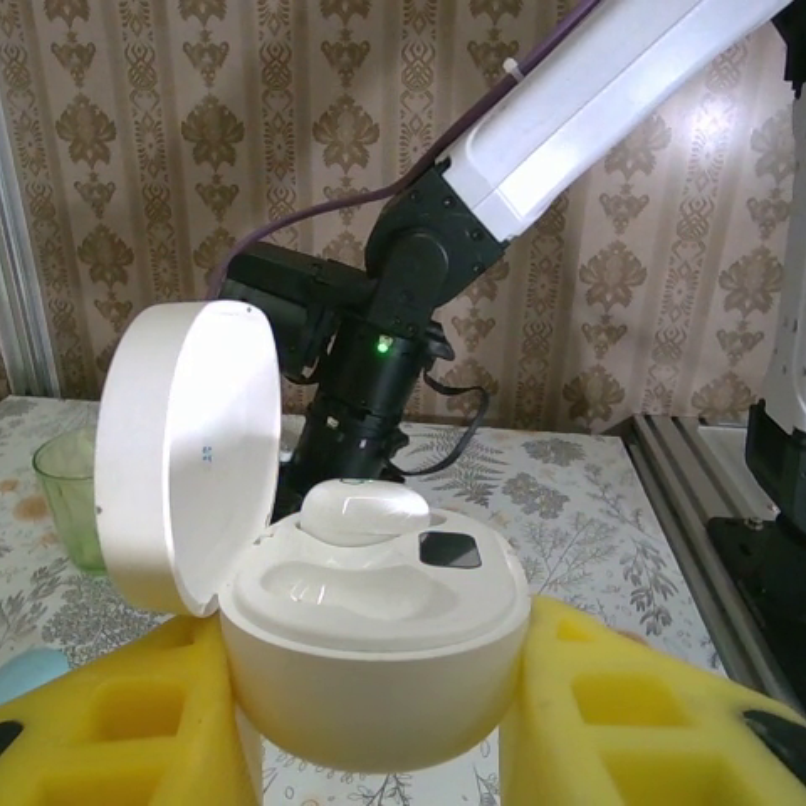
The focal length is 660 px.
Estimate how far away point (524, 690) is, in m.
0.069
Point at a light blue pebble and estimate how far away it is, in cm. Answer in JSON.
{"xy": [36, 667], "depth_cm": 37.4}
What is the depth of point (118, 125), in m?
0.687
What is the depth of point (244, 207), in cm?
70.5
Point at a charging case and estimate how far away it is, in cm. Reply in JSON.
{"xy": [371, 612], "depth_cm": 7.2}
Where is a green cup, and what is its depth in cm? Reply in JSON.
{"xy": [66, 457], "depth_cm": 48.9}
